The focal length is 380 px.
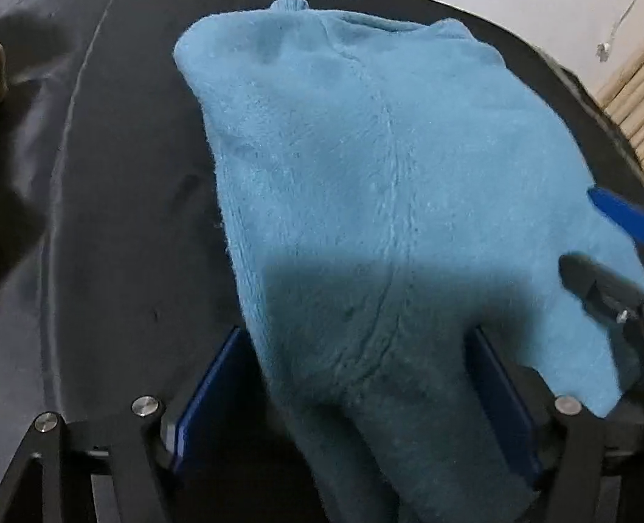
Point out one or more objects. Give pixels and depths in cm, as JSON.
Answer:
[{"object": "blue fleece garment", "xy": [363, 194], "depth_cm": 11.9}]

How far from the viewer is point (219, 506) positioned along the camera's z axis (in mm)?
91

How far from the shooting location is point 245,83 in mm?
121

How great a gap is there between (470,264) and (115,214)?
133 millimetres

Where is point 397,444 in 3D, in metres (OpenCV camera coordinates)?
(0.020, 0.051, 0.092)

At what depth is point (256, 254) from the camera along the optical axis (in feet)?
0.350

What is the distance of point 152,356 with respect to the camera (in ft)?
0.362

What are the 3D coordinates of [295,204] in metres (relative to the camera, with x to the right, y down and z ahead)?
(-0.008, -0.017, 0.112)

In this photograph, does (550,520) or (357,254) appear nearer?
(550,520)

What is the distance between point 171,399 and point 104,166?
11.2 centimetres

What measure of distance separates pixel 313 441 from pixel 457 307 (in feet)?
0.196

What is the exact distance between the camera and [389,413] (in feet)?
0.312

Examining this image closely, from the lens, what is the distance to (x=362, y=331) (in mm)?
102

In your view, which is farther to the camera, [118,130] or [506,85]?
[506,85]

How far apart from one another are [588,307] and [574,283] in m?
0.013

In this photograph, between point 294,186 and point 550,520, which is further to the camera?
point 294,186

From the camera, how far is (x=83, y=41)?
0.579 feet

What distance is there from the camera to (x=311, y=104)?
12.7 cm
